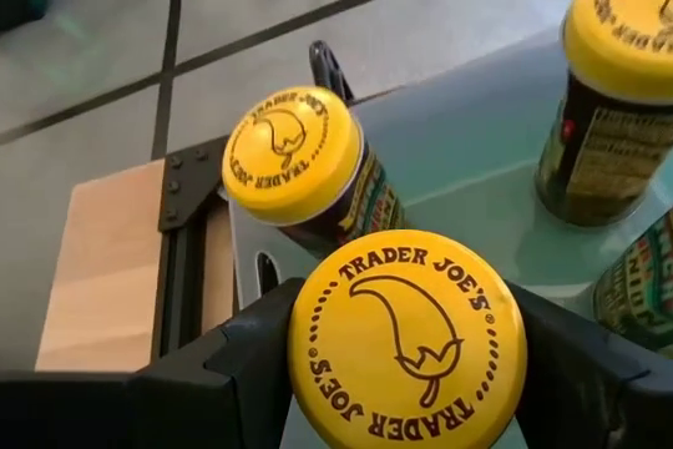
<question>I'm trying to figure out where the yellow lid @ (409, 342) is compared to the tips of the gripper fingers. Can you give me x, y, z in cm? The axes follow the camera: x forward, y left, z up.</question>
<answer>(-3.1, -0.1, -0.3)</answer>
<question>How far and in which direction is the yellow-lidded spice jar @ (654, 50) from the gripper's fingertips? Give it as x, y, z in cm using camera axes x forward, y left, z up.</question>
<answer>(-0.4, -7.1, 6.6)</answer>
